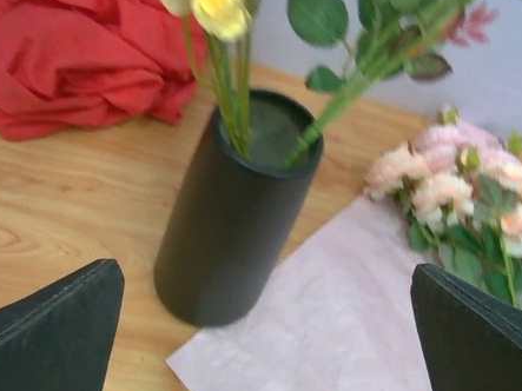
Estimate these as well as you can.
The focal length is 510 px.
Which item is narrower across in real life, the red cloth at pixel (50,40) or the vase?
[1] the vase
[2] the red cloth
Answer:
[1]
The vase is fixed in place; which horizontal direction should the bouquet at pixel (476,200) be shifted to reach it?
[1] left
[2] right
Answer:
[1]
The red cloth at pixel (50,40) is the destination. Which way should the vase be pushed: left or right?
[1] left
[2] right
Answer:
[1]
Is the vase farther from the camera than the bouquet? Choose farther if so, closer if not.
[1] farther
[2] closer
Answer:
[2]
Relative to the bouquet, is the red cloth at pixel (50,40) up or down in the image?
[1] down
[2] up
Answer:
[2]
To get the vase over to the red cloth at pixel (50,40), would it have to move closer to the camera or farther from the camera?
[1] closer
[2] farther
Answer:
[2]
